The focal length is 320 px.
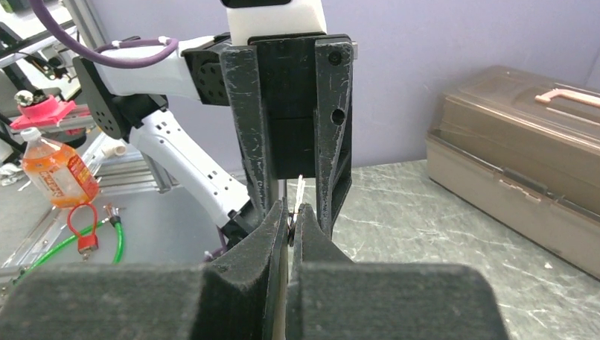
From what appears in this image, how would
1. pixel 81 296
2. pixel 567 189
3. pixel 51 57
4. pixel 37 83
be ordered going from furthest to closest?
pixel 37 83 > pixel 51 57 > pixel 567 189 > pixel 81 296

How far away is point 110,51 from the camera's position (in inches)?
16.82

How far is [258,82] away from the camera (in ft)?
0.612

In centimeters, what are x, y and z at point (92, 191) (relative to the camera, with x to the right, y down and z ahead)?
(-50.9, 5.2, 79.9)

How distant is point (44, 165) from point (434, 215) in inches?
32.68

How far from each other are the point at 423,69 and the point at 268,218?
2.197ft

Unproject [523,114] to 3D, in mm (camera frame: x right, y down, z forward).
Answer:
(359, -89, 505)

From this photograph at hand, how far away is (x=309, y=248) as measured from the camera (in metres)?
0.089

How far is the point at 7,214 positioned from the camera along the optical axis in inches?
85.46

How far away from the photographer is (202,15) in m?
0.589

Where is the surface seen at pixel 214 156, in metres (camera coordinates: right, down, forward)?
(-0.211, -0.032, 0.800)

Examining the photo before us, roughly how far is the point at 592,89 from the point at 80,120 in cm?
143.1

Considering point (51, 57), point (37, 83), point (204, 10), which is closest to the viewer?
point (204, 10)

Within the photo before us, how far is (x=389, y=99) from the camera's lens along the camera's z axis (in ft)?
2.372

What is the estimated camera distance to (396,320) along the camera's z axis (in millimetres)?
30

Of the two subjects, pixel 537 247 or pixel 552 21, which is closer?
pixel 537 247

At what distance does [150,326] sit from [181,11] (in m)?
0.661

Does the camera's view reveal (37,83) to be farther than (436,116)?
Yes

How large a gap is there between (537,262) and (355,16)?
0.544 meters

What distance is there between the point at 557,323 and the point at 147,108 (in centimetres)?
66.7

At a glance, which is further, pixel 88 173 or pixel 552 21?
pixel 88 173

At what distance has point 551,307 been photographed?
46.8 cm

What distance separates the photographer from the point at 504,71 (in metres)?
0.629
